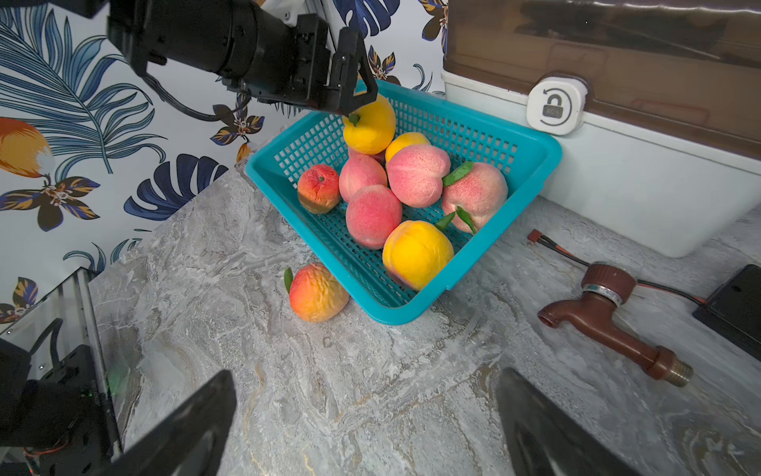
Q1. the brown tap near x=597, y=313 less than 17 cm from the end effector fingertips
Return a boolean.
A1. False

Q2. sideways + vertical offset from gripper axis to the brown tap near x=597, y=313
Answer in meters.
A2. Right: 0.217 m, down: 0.091 m.

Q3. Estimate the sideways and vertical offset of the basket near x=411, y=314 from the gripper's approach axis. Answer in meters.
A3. Right: 0.033 m, down: 0.066 m.

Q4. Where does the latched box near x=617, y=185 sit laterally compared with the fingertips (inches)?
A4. Right: 10.0 in.

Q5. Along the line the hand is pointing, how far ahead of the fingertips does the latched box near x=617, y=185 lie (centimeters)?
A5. 20.3 cm.

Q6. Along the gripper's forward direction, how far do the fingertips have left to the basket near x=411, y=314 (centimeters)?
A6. 10.6 cm.

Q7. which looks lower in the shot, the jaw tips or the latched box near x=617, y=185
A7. The jaw tips.

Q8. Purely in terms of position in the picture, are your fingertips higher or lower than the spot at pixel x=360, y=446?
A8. Higher.

